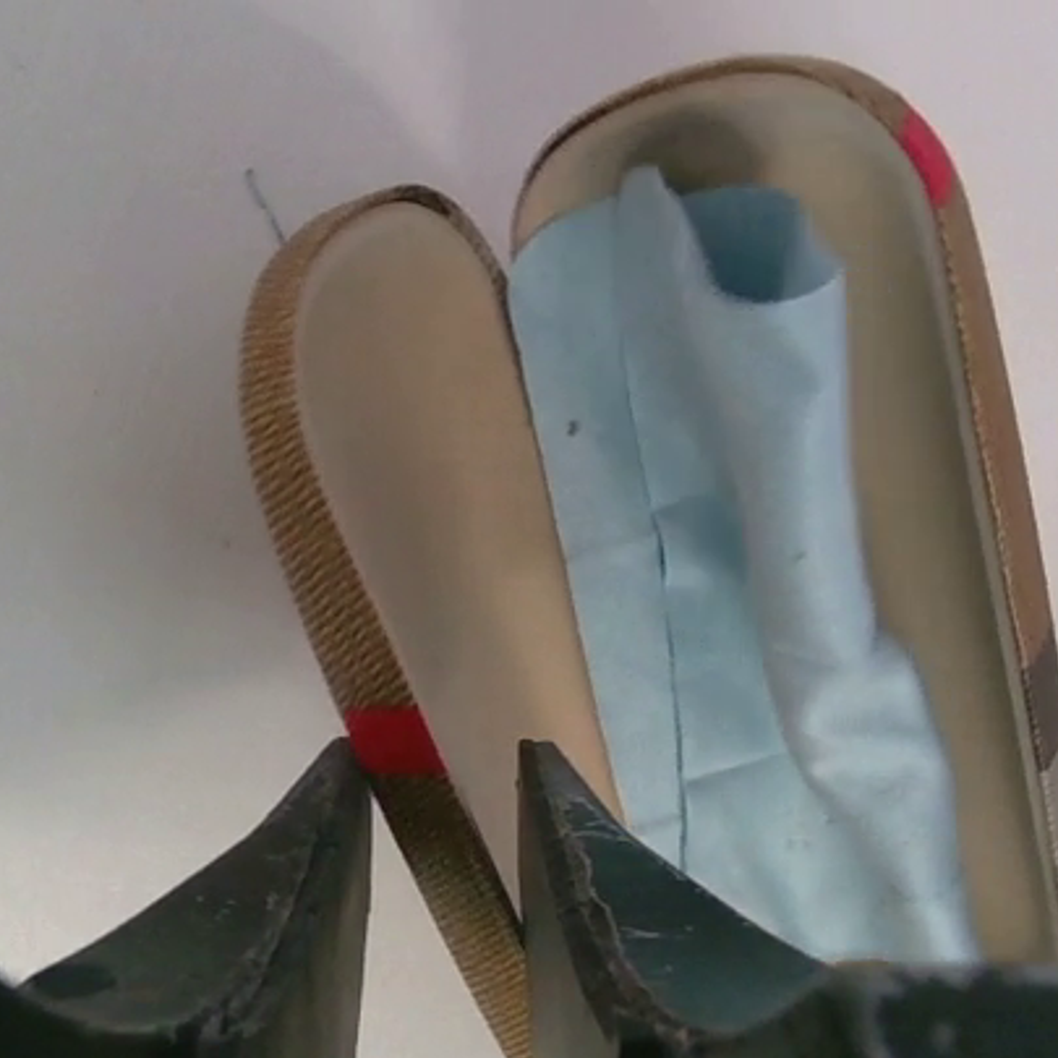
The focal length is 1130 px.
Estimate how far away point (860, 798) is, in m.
0.16
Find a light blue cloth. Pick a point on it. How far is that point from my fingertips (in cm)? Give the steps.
Where the fingertips would meet: pixel (442, 768), depth ≈ 14.9 cm
Light blue cloth: pixel (675, 288), depth ≈ 14.1 cm
Ahead = object depth − fingertip depth = 14.1 − 14.9 = -0.8 cm
Right of the fingertips ≈ 2.9 cm
Down from the fingertips ≈ -6.1 cm
Straight-line distance = √(ahead² + right² + down²) = √((-0.8)² + 2.9² + (-6.1)²) = 6.8 cm
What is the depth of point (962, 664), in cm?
15.2
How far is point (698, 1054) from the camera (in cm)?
4.4
